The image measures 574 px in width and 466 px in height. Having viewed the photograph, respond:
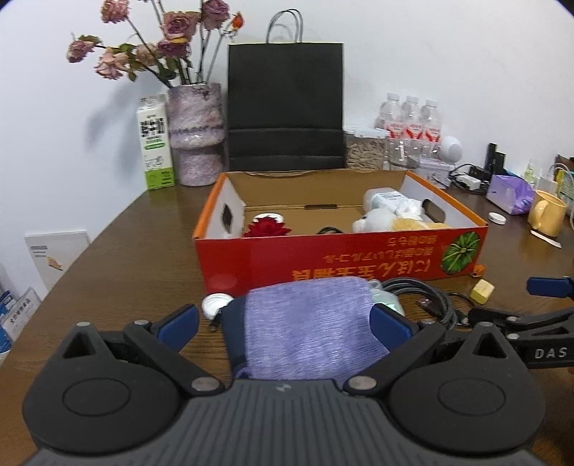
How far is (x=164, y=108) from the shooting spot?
1.719ft

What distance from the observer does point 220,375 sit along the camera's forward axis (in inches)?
7.36

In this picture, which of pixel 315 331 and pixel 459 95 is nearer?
pixel 315 331

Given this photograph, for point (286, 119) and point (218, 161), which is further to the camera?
point (218, 161)

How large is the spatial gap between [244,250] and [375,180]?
0.313 m

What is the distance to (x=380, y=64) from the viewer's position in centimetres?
56.4

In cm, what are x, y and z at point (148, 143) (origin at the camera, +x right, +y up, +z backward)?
(-32.4, 22.9, -54.8)

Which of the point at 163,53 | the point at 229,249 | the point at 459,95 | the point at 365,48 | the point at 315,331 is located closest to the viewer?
the point at 315,331

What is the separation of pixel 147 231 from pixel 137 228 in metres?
0.029

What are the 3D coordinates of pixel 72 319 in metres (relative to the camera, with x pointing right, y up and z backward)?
(-0.242, -0.090, -0.223)

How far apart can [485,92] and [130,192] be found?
1165 mm

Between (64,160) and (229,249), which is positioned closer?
(229,249)

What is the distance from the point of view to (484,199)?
0.545 meters

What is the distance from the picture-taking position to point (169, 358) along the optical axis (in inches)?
2.74

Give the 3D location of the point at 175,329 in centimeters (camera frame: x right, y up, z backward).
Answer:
(-5.0, -4.1, -11.2)

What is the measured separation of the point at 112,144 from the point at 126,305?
61.7cm

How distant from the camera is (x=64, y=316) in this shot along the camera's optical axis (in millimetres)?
224

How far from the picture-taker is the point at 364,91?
0.602 m

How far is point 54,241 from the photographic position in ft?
2.496

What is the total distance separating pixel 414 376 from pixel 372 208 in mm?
372

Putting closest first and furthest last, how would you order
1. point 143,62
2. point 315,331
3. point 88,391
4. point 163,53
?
point 88,391 → point 315,331 → point 163,53 → point 143,62

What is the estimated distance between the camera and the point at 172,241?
1.228ft

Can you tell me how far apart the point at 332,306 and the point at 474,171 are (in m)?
0.788
